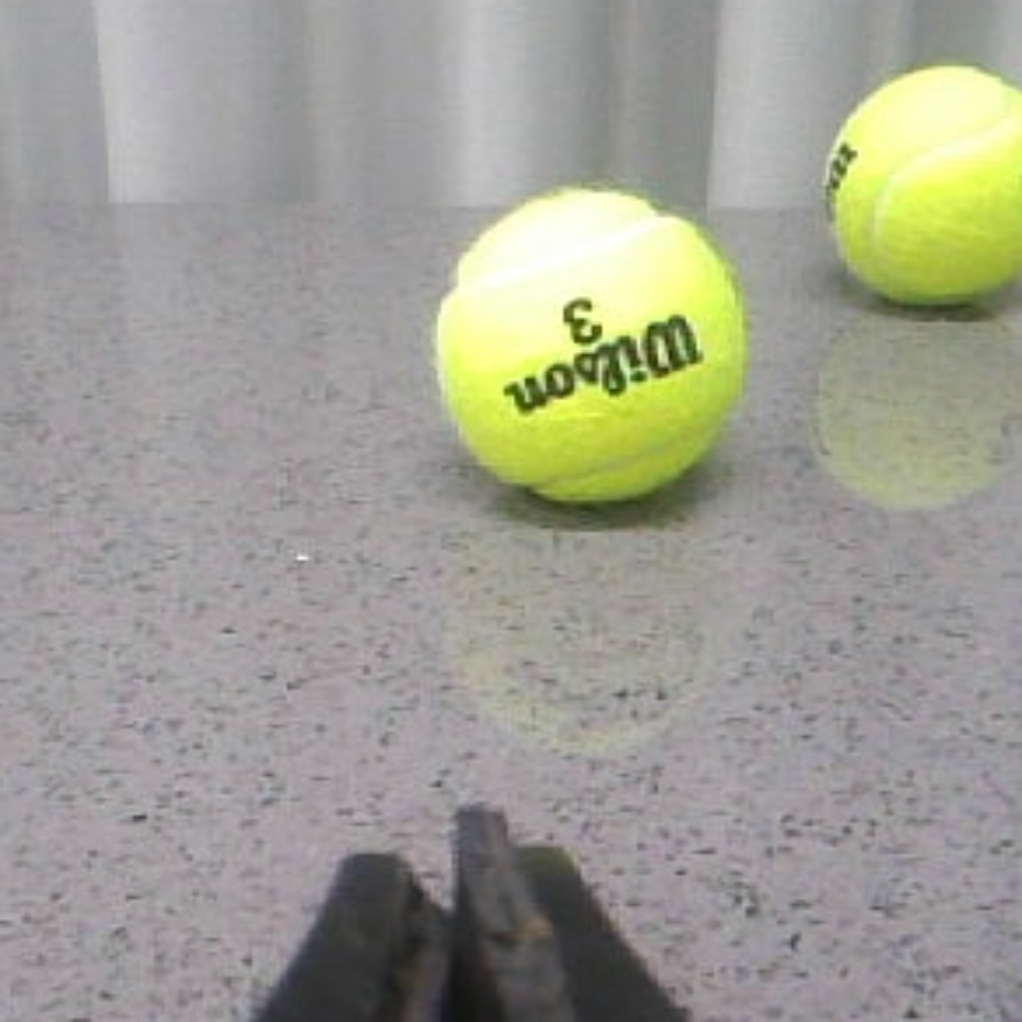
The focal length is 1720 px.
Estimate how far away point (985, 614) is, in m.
0.331
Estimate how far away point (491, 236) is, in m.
0.364
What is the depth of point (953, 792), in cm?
27.4
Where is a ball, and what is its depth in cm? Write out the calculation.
Position in the image: (593, 316)
Edges: (589, 190), (589, 502)
Apparent span = 502 - 190 = 312 px
Actual span ≈ 6.5 cm
Depth = focal length · actual span / apparent span = 1720 · 6.5 / 312 = 35.8 cm
